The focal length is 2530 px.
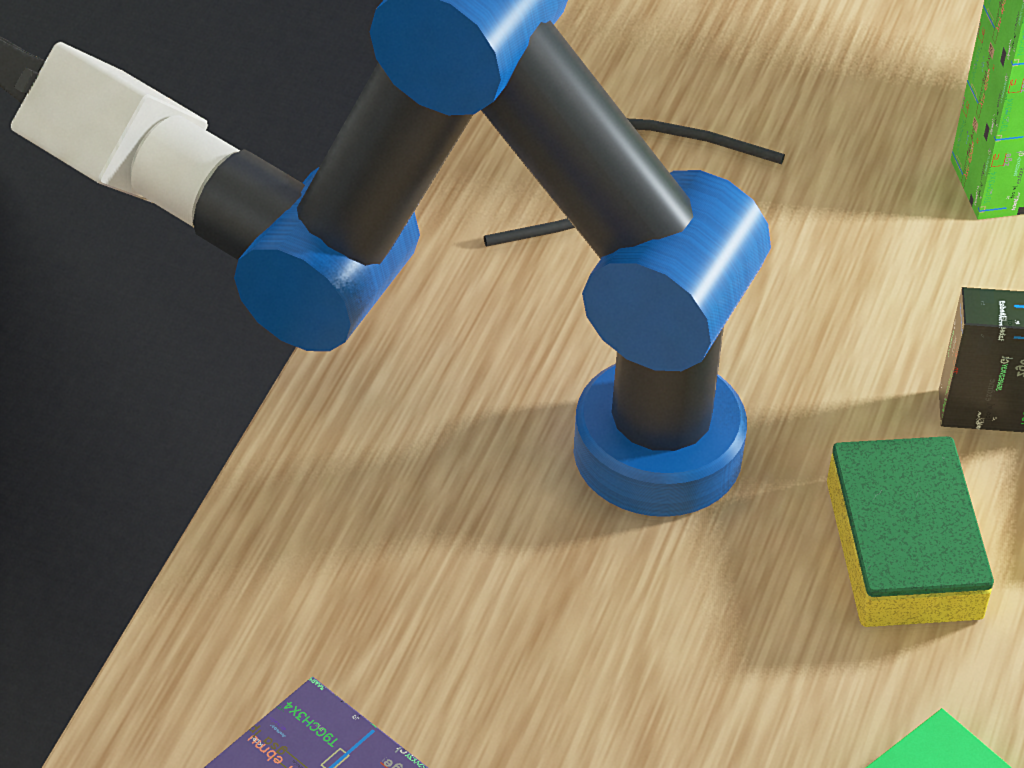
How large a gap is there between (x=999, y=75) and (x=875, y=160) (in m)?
0.12

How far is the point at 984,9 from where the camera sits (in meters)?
1.46

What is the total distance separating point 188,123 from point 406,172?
0.538 ft

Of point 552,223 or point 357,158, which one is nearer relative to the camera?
point 357,158

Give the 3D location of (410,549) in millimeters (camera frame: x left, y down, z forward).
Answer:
(53, 87, 1333)

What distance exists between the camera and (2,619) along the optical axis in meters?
2.20

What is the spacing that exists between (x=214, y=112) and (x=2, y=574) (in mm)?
632

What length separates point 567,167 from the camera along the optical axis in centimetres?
122.6

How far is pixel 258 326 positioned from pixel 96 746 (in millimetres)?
1228

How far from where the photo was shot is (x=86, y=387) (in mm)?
2389

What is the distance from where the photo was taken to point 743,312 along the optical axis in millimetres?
1457

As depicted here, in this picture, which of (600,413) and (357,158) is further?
(600,413)

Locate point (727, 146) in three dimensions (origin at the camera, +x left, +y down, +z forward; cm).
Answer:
(-13.2, -14.5, 154.7)

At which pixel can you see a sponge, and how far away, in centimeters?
(909, 531), 130.9 centimeters

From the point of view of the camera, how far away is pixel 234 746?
1.02 metres

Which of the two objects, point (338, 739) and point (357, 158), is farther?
point (357, 158)

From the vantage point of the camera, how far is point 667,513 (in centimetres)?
134.6

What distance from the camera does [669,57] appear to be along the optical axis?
1.61m
